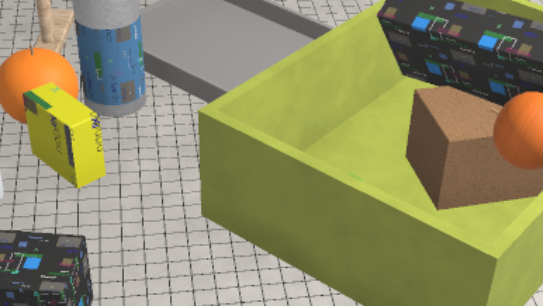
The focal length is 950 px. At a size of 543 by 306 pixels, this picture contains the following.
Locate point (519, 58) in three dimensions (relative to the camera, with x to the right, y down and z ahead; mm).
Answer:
(219, -84, 831)

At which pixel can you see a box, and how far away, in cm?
[65,134], 91.1 cm

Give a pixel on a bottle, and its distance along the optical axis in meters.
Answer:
(109,35), 0.988 meters

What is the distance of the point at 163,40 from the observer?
117.9 centimetres

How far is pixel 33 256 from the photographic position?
0.755 m

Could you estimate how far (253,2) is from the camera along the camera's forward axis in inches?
48.56

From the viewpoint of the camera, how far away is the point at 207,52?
1158mm

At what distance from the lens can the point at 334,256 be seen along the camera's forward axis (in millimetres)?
814

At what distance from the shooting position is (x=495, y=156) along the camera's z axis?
2.950 feet

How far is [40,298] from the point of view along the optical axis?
0.729 m

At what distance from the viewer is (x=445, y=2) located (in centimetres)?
88.9
